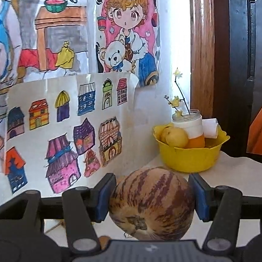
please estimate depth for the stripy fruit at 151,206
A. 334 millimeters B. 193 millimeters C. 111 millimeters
C
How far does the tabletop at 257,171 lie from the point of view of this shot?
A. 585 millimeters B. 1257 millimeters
A
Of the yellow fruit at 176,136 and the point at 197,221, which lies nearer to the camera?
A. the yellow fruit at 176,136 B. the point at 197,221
B
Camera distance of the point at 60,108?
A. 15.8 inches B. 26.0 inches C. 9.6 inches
A
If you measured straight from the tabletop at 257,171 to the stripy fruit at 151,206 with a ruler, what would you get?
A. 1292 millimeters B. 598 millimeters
B
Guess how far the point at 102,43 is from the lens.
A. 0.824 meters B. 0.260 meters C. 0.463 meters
C
